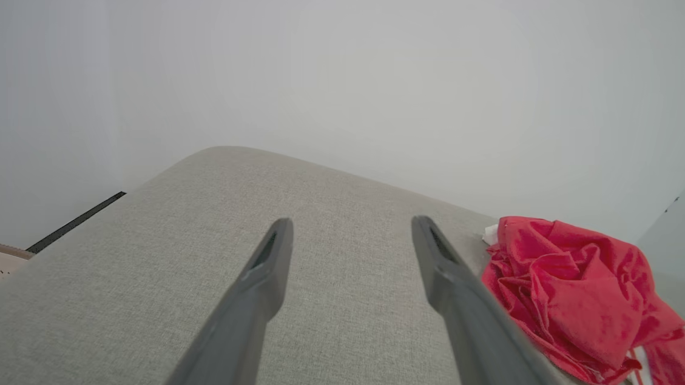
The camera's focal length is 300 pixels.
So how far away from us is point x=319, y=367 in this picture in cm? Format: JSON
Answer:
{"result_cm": 23.0}
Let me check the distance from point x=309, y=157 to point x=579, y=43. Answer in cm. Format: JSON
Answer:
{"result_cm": 59.5}
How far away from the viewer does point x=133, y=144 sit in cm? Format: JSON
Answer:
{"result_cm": 71.3}
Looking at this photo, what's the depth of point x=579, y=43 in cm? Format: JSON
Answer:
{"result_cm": 53.4}
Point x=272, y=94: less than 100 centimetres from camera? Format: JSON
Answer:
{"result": true}
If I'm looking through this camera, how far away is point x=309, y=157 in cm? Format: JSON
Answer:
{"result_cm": 68.4}
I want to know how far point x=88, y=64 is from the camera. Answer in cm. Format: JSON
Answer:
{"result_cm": 59.3}
